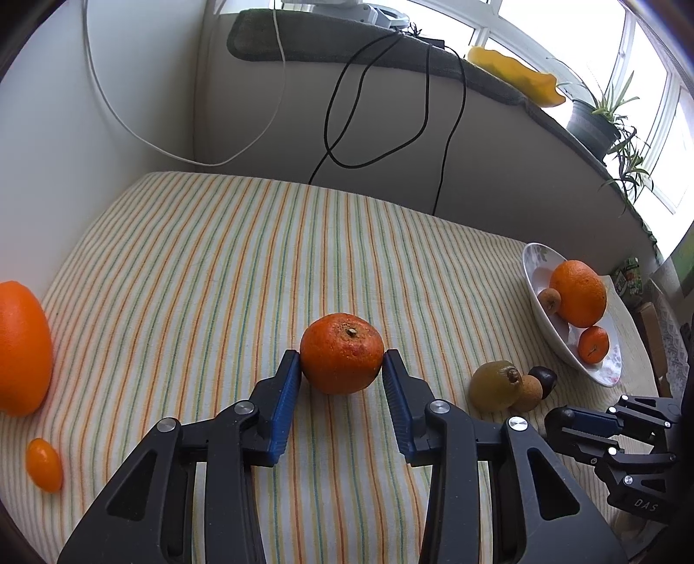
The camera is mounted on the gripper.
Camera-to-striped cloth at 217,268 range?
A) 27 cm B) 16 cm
B
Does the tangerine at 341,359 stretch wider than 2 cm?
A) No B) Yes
B
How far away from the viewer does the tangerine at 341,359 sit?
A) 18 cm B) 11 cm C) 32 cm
B
